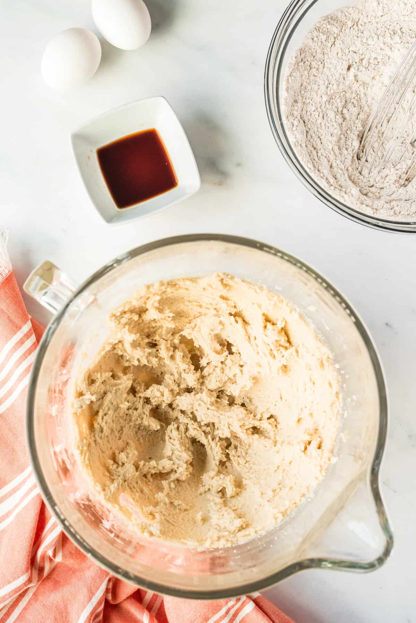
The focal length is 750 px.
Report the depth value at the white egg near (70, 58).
579 mm
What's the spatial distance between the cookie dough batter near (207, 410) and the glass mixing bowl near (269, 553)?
112 mm
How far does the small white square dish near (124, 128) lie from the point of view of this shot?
585 mm
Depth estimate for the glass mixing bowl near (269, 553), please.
535 mm
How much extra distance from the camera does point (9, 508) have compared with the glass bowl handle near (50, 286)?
78 mm
